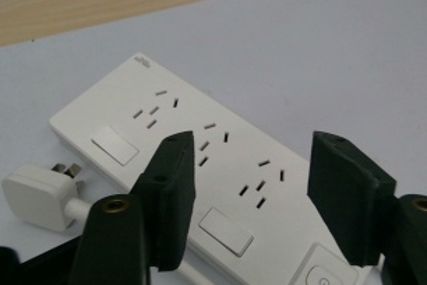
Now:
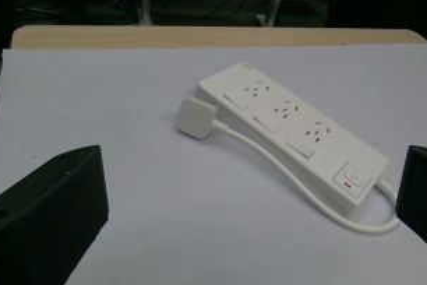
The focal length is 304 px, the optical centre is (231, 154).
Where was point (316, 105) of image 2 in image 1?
[271, 105]
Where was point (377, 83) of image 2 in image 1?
[374, 35]
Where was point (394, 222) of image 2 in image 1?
out of view
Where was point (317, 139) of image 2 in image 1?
[260, 201]
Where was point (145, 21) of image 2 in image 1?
out of view
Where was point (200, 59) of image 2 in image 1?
[79, 53]
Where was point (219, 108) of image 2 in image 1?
[91, 162]
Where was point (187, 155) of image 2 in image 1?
hidden
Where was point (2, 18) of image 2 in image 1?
out of view
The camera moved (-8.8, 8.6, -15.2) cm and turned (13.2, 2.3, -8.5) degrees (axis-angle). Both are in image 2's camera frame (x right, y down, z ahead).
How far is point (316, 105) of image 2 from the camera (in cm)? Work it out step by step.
Match in image 1: (271, 105)
Lens distortion: small
With the camera's turn undone = (271, 105) rotated by (-13.2, -2.3, 8.5) degrees = (260, 181)
Disparity in y = 181 - 105 = 76 px
Pixels from centre = 181 - 154 = 27 px
Depth = (focal length × move down - pixels from centre × move ahead) / disparity = (304 × 8.6 - 27 × (-15.2)) / 76 = (2614.4 - (-410.4)) / 76 = 3024.8 / 76 = 39.8 cm
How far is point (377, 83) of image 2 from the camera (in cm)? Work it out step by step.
Match in image 1: (374, 35)
Lens distortion: small
With the camera's turn undone = (374, 35) rotated by (-13.2, -2.3, 8.5) degrees = (362, 131)
Disparity in y = 131 - 83 = 48 px
Pixels from centre = 131 - 154 = -23 px
Depth = (focal length × move down - pixels from centre × move ahead) / disparity = (304 × 8.6 - (-23) × (-15.2)) / 48 = (2614.4 - 349.6) / 48 = 2264.8 / 48 = 47.2 cm
